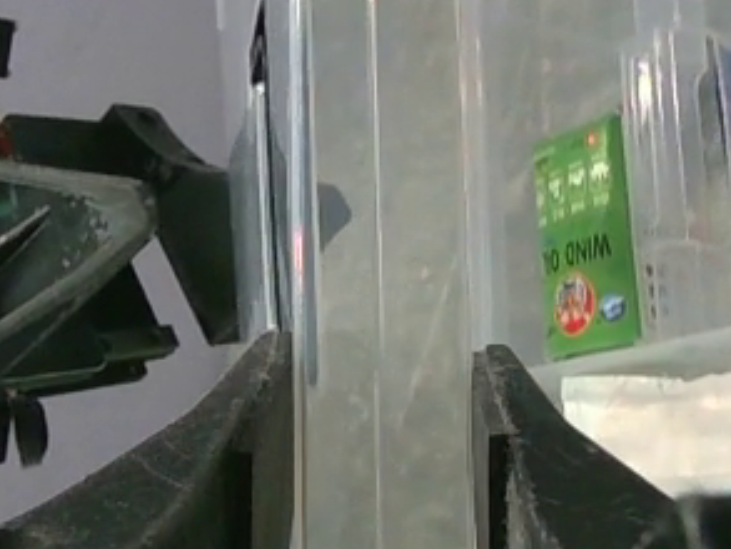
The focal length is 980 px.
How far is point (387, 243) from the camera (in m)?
0.13
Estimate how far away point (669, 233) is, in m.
0.21
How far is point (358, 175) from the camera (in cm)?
13.3
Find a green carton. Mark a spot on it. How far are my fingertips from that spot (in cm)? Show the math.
Where the fingertips would meet: at (412, 348), depth ≈ 14.9 cm
Green carton: at (582, 193), depth ≈ 23.8 cm
Forward = object depth - fingertip depth = 23.8 - 14.9 = 8.9 cm
Right of the fingertips ≈ 3.9 cm
Down from the fingertips ≈ -2.7 cm
Total distance = sqrt(forward^2 + right^2 + down^2) = sqrt(8.9^2 + 3.9^2 + (-2.7)^2) = 10.1 cm
